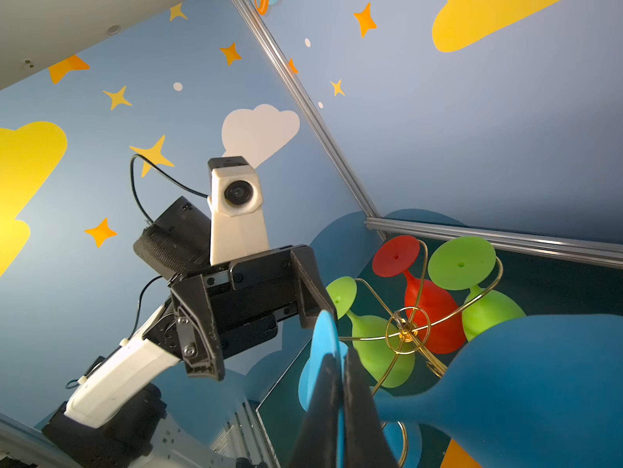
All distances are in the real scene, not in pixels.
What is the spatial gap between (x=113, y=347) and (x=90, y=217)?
1.011 ft

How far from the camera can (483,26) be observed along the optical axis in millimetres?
371

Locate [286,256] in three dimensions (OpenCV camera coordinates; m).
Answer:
(-0.020, 0.017, 0.234)

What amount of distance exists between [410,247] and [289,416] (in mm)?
613

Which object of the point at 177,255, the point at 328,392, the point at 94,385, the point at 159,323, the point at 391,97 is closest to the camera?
the point at 328,392

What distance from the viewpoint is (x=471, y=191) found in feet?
2.01

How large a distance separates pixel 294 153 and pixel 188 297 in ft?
2.43

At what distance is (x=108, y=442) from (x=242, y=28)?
90.1 centimetres

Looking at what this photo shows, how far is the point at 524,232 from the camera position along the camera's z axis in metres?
0.58

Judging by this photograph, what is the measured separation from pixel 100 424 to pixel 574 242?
0.83 metres

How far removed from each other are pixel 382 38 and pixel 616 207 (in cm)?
52.1

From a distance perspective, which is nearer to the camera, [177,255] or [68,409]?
[177,255]

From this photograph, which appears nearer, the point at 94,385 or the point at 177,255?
the point at 177,255

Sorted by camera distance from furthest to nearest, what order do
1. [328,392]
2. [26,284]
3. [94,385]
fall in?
[26,284] > [94,385] > [328,392]

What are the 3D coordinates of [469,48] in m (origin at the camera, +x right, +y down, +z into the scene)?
(0.269, -0.296, 0.406)

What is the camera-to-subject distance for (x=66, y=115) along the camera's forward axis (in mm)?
630

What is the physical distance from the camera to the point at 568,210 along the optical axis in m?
0.47

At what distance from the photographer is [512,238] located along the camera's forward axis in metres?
0.56

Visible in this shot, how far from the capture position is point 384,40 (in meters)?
0.51

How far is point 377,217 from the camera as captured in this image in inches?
39.98

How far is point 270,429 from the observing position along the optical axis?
2.499ft

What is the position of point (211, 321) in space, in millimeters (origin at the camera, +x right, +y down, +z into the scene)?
(-65, 53, 184)

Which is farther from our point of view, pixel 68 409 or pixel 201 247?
pixel 68 409
